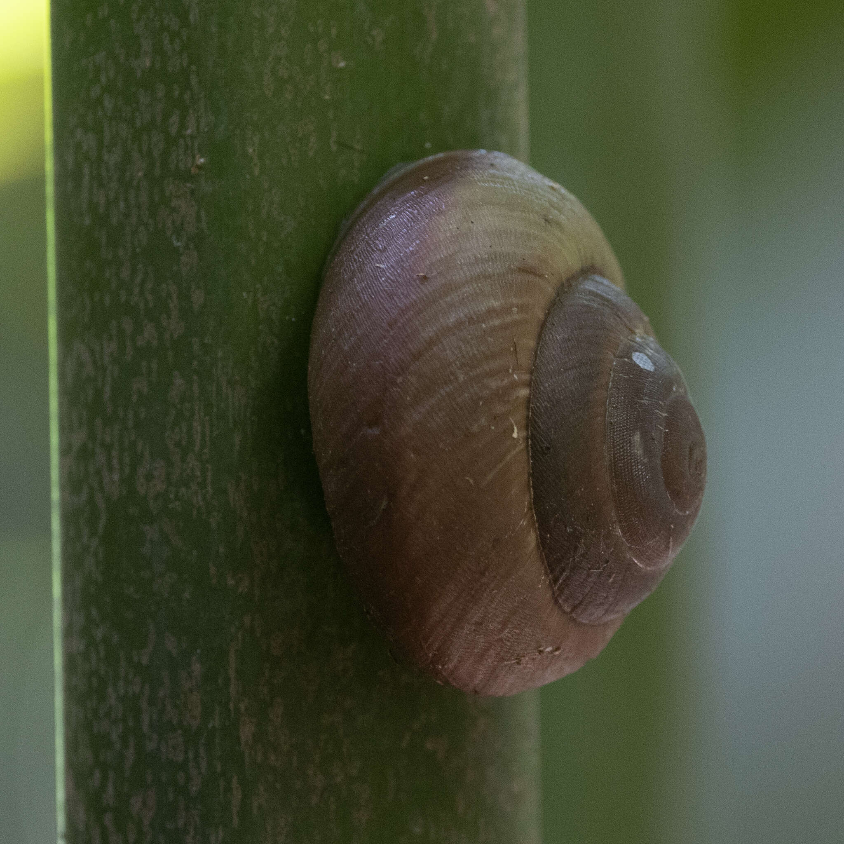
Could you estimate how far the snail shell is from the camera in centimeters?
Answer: 6.6
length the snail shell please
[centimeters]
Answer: 2.5
